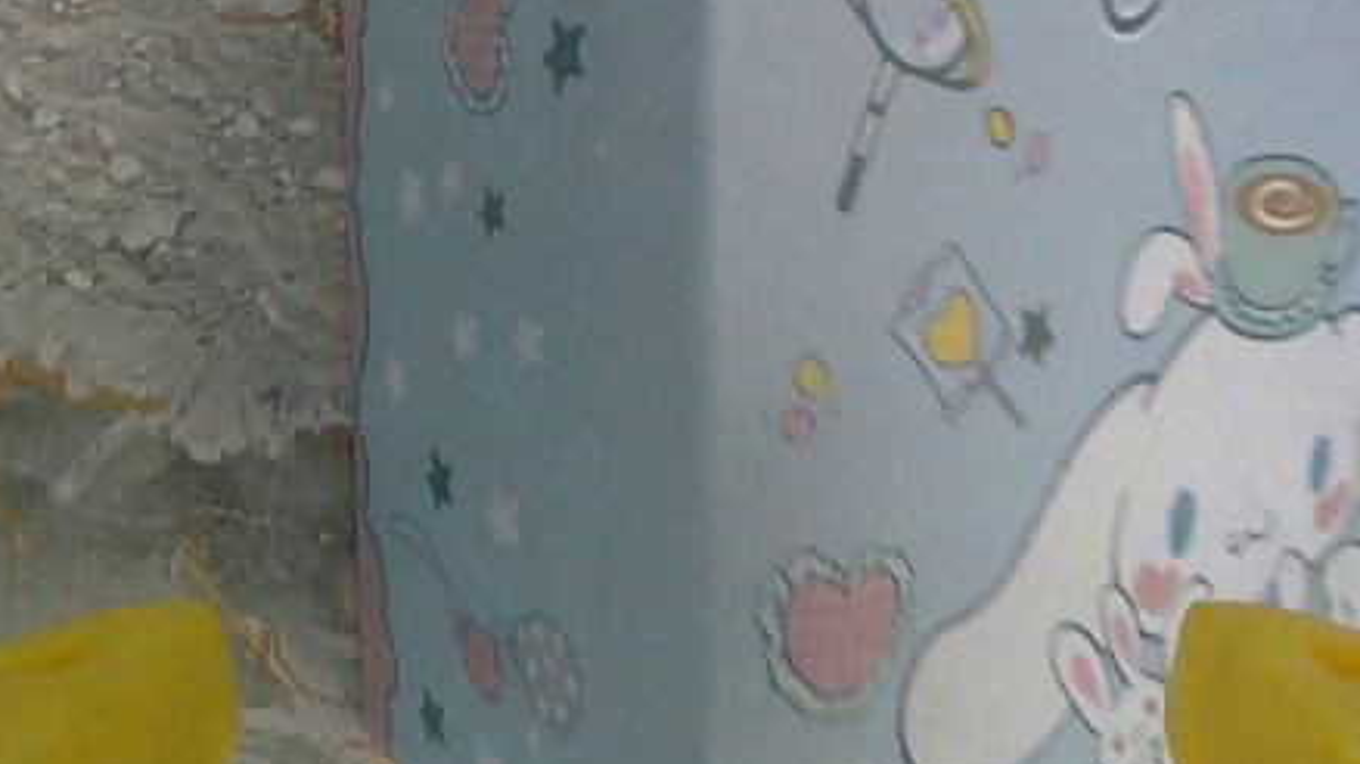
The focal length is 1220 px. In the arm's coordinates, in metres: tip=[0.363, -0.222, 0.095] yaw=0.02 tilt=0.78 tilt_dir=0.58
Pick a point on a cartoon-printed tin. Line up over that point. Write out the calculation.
Cartoon-printed tin: at (933, 178)
Going straight down, the gripper lands at: (643, 642)
Error right in the image ≈ 0.027 m
Error up in the image ≈ 0.037 m
Image right, in the arm's axes = (cos(yaw), sin(yaw)) = (cos(0.02), sin(0.02)) = (1.000, 0.020)
Image up, in the arm's axes = (-sin(yaw), cos(yaw)) = (-0.020, 1.000)
Move = error right × image right + error up × image up = 0.027 × (1.000, 0.020) + 0.037 × (-0.020, 1.000) = (0.026, 0.038) m
New position = tip + move = (0.363, -0.222) + (0.026, 0.038) = (0.389, -0.184) m
Distance to move = √(0.026² + 0.038²) = 0.046 m
Already lined up (within 0.02 m)? 0.046 ≥ 0.02, so no
